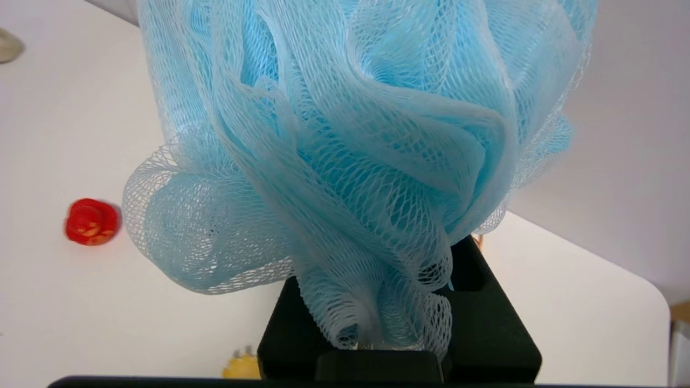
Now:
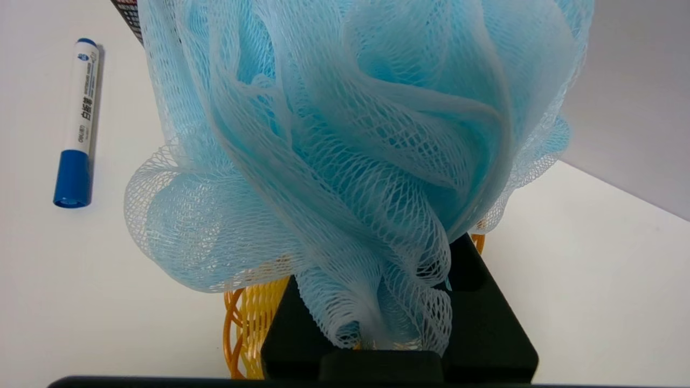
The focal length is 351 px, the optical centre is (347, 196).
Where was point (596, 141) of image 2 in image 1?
[535, 205]
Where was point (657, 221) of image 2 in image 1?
[575, 254]
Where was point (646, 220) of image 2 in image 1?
[568, 253]
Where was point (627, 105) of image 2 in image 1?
[548, 186]
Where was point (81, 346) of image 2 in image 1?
[229, 328]
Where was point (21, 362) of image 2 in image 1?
[193, 337]
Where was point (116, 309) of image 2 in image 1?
[249, 305]
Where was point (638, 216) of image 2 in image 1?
[564, 251]
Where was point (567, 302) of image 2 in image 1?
[526, 301]
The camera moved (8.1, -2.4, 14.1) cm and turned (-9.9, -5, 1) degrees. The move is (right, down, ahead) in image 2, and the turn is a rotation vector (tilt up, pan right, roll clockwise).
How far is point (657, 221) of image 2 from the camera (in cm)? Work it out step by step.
In image 1: (575, 254)
Lens distortion: small
Without the rotation = (575, 254) rotated by (9.9, 5, -1) degrees = (618, 190)
Disparity in x = 618 - 657 = -39 px
Pixels from centre = 618 - 347 = 271 px
Depth = (focal length * move right - pixels from centre * move ahead) / disparity = (351 * 8.1 - 271 * 14.1) / (-39) = (2843.1 - 3821.1) / (-39) = -978 / (-39) = 25.1 cm
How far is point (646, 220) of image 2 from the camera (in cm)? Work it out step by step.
In image 1: (568, 253)
Lens distortion: small
Without the rotation = (568, 253) rotated by (9.9, 5, -1) degrees = (611, 189)
Disparity in x = 611 - 646 = -35 px
Pixels from centre = 611 - 347 = 264 px
Depth = (focal length * move right - pixels from centre * move ahead) / disparity = (351 * 8.1 - 264 * 14.1) / (-35) = (2843.1 - 3722.4) / (-35) = -879.3 / (-35) = 25.1 cm
